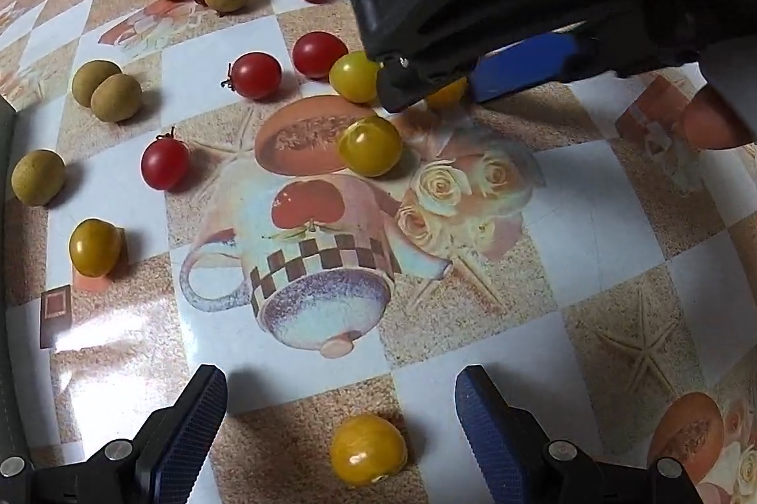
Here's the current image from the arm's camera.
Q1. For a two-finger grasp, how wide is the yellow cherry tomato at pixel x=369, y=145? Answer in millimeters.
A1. 22 mm

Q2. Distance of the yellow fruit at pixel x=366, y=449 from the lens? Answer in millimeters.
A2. 99 mm

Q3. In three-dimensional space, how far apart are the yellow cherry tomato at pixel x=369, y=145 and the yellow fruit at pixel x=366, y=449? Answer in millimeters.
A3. 96 mm

